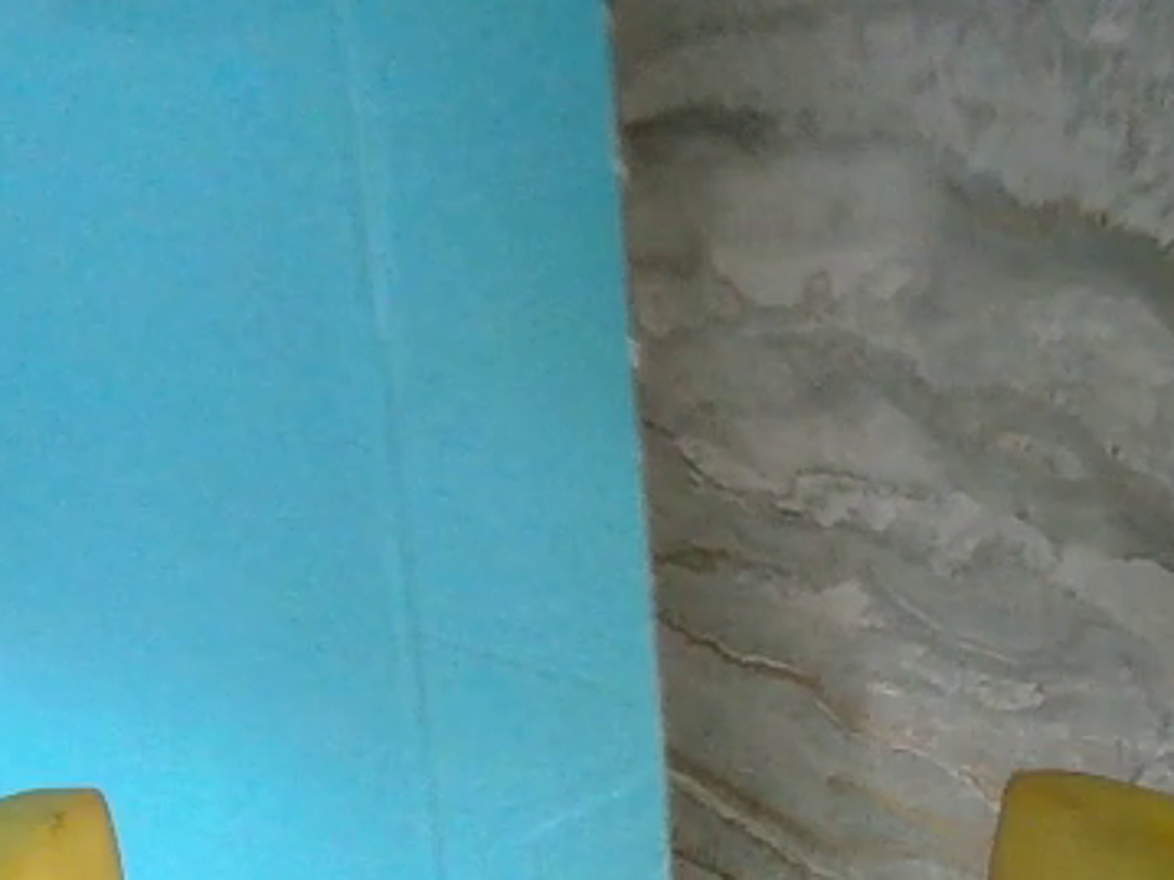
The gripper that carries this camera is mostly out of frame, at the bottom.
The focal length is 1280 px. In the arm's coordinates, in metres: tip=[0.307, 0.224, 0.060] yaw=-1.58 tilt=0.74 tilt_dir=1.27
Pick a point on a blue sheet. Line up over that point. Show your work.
Blue sheet: pixel (148, 390)
Going straight down, the gripper lands at: (859, 624)
Gap right in the image ≈ -0.075 m
Gap up in the image ≈ 0.018 m
Image right, in the arm's axes = (cos(yaw), sin(yaw)) = (cos(-1.58), sin(-1.58)) = (-0.009, -1.000)
Image up, in the arm's axes = (-sin(yaw), cos(yaw)) = (1.000, -0.009)
Move = gap right × image right + gap up × image up = -0.075 × (-0.009, -1.000) + 0.018 × (1.000, -0.009) = (0.019, 0.075) m
New position = tip + move = (0.307, 0.224) + (0.019, 0.075) = (0.326, 0.299) m
Distance to move = √(0.019² + 0.075²) = 0.077 m
Already lined up (within 0.02 m)? 0.077 ≥ 0.02, so no
